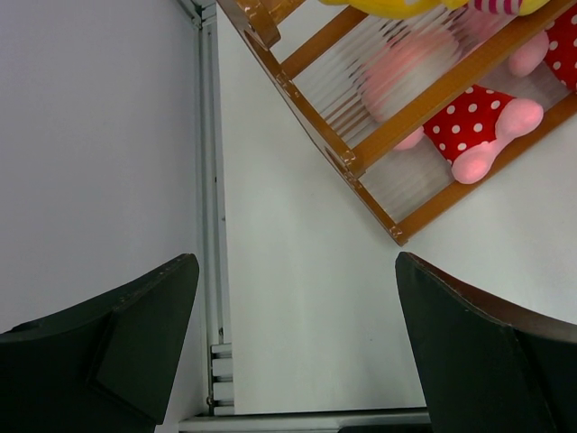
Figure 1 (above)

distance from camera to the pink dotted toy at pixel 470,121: 0.34m
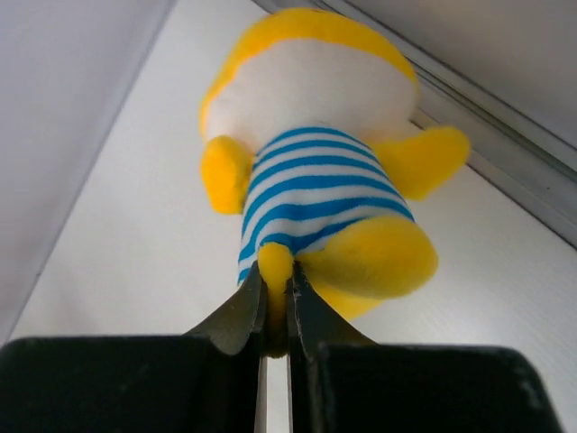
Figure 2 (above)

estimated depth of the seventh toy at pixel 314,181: 0.14m
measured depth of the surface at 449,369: 0.03m
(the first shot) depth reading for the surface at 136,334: 0.10m
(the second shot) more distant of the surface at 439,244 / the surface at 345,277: the surface at 439,244
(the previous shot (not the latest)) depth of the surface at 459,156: 0.36m
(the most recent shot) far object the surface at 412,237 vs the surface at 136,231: the surface at 136,231
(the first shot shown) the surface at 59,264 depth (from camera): 0.35m
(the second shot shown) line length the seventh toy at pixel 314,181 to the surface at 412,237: 0.04m
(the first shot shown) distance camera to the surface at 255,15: 0.18m
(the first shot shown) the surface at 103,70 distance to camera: 0.46m
